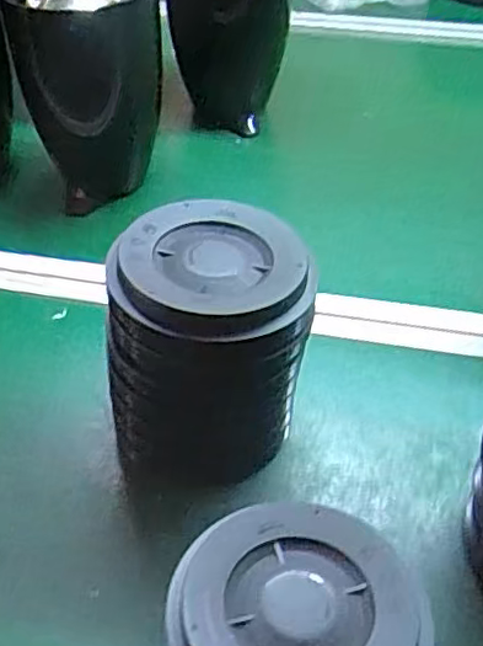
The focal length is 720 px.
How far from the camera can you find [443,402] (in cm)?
52.6

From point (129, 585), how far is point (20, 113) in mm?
470

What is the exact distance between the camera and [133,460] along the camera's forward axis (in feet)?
1.580

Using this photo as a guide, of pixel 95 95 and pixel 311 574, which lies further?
pixel 95 95

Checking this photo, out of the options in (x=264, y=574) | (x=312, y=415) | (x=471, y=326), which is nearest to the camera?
(x=264, y=574)

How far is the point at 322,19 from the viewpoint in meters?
0.992

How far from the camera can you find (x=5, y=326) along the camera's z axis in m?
0.580

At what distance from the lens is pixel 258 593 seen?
34.0 cm

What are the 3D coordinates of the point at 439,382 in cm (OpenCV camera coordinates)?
(14.6, 4.4, 54.2)

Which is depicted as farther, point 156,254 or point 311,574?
point 156,254

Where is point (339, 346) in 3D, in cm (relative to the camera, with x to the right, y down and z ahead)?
(7.6, 1.9, 56.6)

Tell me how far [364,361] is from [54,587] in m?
0.278

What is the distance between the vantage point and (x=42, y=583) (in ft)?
1.391

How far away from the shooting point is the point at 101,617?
412 millimetres

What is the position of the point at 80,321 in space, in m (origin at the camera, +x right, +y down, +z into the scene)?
(-0.130, -0.001, 0.581)

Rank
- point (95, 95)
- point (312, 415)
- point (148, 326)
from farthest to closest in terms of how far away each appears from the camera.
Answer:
1. point (95, 95)
2. point (312, 415)
3. point (148, 326)

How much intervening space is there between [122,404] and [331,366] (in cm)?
17.6

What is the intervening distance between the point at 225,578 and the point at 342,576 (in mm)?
57

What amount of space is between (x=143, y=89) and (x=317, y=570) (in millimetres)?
473

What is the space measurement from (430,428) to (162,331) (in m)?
0.224

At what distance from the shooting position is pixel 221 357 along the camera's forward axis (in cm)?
40.3

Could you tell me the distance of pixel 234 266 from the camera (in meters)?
0.422

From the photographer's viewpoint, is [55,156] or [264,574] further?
[55,156]
